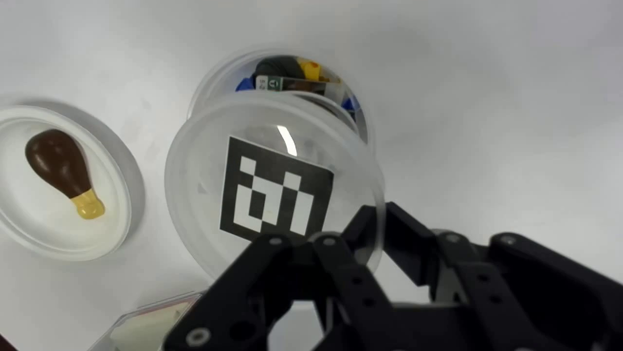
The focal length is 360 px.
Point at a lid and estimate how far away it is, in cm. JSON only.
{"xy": [273, 172], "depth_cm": 18.4}
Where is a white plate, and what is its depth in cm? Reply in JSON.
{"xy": [42, 222], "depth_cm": 34.9}
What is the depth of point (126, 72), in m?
0.29
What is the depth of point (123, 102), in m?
0.30
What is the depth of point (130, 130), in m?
0.31
